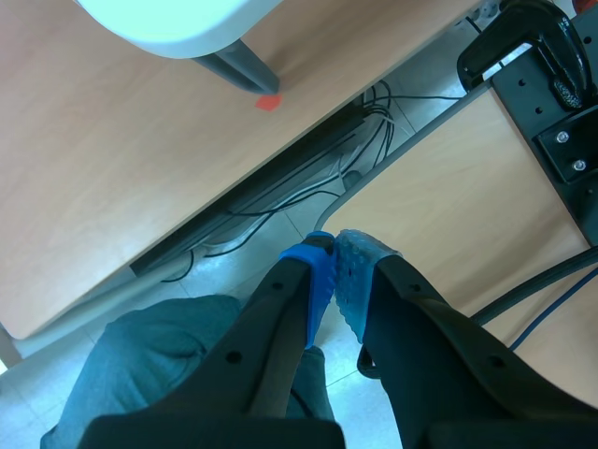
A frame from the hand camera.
Is the point at (34, 348) or the point at (467, 105) the nearer one?
=> The point at (467, 105).
How far apart are the point at (347, 96) and the point at (467, 105) in real space, point to point?
=> ~0.119 metres.
the depth at the point at (567, 290)?
=> ~0.365 metres.
Distance of the point at (399, 214) from camera < 0.7 metres?
=> Yes.
Give me the depth of the point at (68, 306).
=> ~0.505 metres.
What's the depth of the point at (347, 96) in this frame?
=> ~0.386 metres.
I need the actual distance from the point at (399, 214) to the point at (68, 306), not the on-screen one.
=> ~0.459 metres.
If I'm looking through this camera, how far away is the point at (501, 235)?
=> ~0.368 metres.
